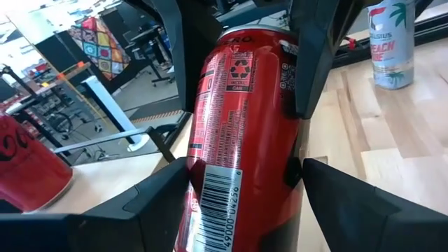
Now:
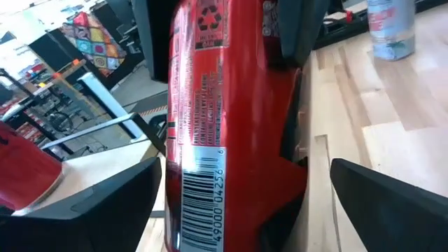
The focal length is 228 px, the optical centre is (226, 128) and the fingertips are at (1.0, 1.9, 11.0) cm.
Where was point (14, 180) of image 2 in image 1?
[29, 182]
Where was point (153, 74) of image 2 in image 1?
[184, 105]
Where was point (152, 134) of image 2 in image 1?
[162, 146]
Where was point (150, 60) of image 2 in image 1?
[183, 93]
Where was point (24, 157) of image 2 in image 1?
[40, 161]
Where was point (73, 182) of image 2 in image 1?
[82, 187]
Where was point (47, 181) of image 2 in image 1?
[59, 185]
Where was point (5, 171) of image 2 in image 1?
[22, 174]
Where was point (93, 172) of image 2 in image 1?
[103, 179]
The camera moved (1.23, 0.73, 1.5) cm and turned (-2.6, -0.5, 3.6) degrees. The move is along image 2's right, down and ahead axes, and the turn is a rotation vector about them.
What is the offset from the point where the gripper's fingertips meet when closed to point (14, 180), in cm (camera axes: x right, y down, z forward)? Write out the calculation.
In image 1: (29, 182)
Lens distortion: small
Corrected for the turn = (29, 182) rotated by (2.6, 0.5, -3.6) degrees = (38, 183)
Parallax in x = 38 − 14 = 24 px
Pixels from centre = 38 − 226 = -188 px
Depth = (focal length × move right − pixels from centre × move ahead) / parallax = (228 × 1.23 − (-188) × 1.5) / 24 = (280.44 − (-282)) / 24 = 562.44 / 24 = 23.4 cm
Right of the camera ≈ -22.1 cm
Down from the camera ≈ 5.4 cm
Offset = (right, down, depth) − fingertips = (-22.1, 5.4, 23.4) − (1.0, 1.9, 11.0) = (-23.1, 3.5, 12.4) cm
Between the fingers? no
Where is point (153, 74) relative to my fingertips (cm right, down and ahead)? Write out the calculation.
In image 1: (184, 105)
Lens distortion: small
Corrected for the turn = (184, 105) rotated by (2.6, 0.5, -3.6) degrees = (184, 97)
Parallax in x = 184 − 153 = 31 px
Pixels from centre = 184 − 226 = -42 px
Depth = (focal length × move right − pixels from centre × move ahead) / parallax = (228 × 1.23 − (-42) × 1.5) / 31 = (280.44 − (-63)) / 31 = 343.44 / 31 = 11.1 cm
Right of the camera = (x − centre x) × depth / focal length = (153 − 226) × 11.1 / 228 = -3.6 cm
Down from the camera = (y − centre y) × depth / focal length = (74 − 128) × 11.1 / 228 = -2.6 cm
Offset = (right, down, depth) − fingertips = (-3.6, -2.6, 11.1) − (1.0, 1.9, 11.0) = (-4.6, -4.5, 0.1) cm
Between the fingers? no
